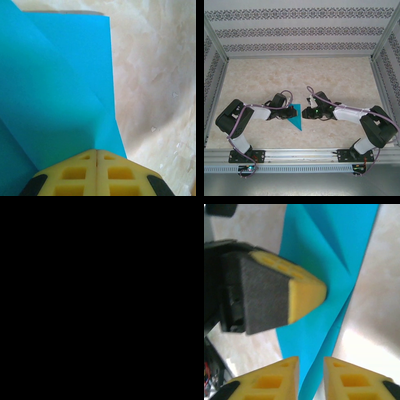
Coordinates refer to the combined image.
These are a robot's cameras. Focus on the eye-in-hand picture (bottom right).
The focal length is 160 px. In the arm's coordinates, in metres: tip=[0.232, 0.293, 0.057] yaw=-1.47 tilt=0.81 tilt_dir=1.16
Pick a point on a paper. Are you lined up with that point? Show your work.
Paper: pixel (331, 245)
Where the gripper would land if lowered straight down: (351, 344)
Offset right in the picture ~ -0.017 m
Offset up in the picture ~ 0.079 m
Picture right, in the arm's axes = (cos(yaw), sin(yaw)) = (cos(-1.47), sin(-1.47)) = (0.101, -0.995)
Picture up, in the arm's axes = (-sin(yaw), cos(yaw)) = (0.995, 0.101)
Move = offset right * picture right + offset up * picture up = -0.017 * (0.101, -0.995) + 0.079 * (0.995, 0.101) = (0.077, 0.025) m
New position = tip + move = (0.232, 0.293) + (0.077, 0.025) = (0.309, 0.318) m
Distance to move = sqrt(0.077**2 + 0.025**2) = 0.081 m
Lined up (within 0.02 m)? 0.081 >= 0.02, so no
